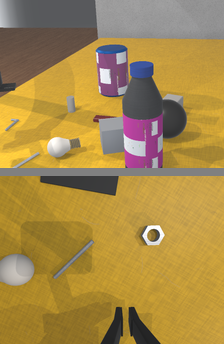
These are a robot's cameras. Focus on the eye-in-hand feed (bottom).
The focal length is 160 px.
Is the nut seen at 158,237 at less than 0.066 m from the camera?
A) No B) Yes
A) No
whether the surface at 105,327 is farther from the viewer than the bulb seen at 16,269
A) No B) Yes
B) Yes
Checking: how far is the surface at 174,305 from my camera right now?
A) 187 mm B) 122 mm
A) 187 mm
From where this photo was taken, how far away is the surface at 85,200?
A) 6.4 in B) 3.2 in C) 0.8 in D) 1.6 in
A) 6.4 in
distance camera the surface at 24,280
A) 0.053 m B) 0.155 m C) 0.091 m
B) 0.155 m
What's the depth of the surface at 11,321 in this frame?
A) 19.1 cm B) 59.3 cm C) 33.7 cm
A) 19.1 cm
